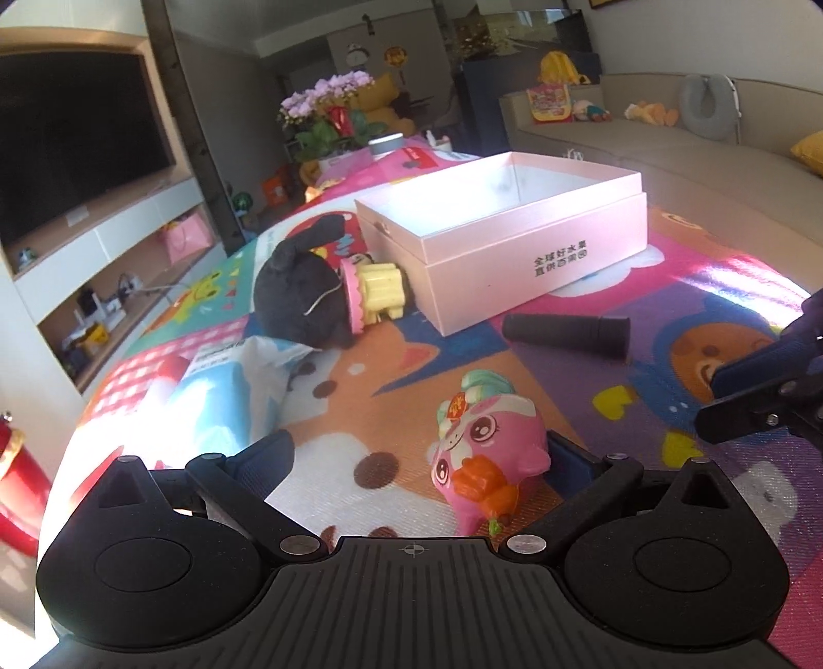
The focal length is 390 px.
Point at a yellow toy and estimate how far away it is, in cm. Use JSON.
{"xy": [652, 115], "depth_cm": 123.6}
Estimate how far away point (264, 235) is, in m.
0.49
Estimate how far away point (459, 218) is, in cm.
41.6
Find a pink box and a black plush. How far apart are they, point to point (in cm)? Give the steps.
Pink box: at (484, 235), depth: about 22.5 cm
Black plush: at (296, 275), depth: about 24.0 cm
Offset across the image: about 12.1 cm
Depth offset = 24.0 - 22.5 = 1.5 cm
Distance = sqrt(offset across the image^2 + depth offset^2) = sqrt(12.1^2 + 1.5^2) = 12.2 cm
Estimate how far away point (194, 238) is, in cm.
219.0
